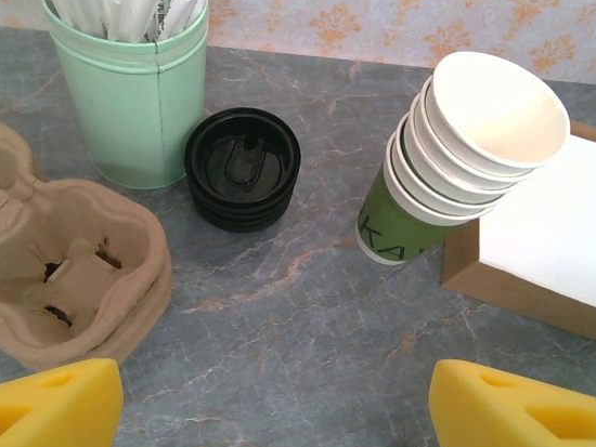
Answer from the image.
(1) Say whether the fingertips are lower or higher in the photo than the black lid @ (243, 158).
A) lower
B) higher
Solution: A
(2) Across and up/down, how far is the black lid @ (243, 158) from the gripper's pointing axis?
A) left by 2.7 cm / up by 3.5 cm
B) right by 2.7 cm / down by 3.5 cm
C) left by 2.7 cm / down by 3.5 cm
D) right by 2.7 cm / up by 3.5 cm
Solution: C
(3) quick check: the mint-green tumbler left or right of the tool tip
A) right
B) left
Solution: B
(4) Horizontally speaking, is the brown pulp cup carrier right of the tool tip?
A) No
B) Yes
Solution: A
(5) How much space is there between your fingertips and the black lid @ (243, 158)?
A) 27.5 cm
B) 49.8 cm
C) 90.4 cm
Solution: A
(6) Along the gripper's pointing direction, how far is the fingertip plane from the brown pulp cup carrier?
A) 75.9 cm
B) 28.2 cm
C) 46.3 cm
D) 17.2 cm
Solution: D
